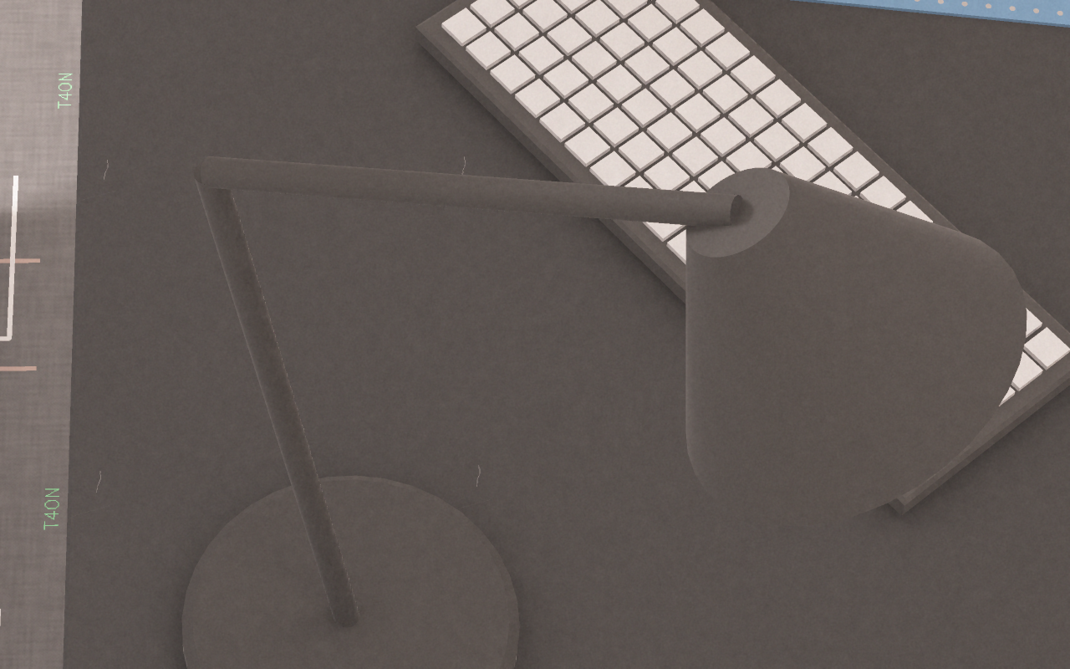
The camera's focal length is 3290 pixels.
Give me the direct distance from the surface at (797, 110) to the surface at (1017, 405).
About 0.19 m.
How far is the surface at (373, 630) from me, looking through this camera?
About 1.49 m.
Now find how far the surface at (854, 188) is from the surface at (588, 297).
About 0.14 m.
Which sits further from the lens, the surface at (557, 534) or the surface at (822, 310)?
The surface at (557, 534).
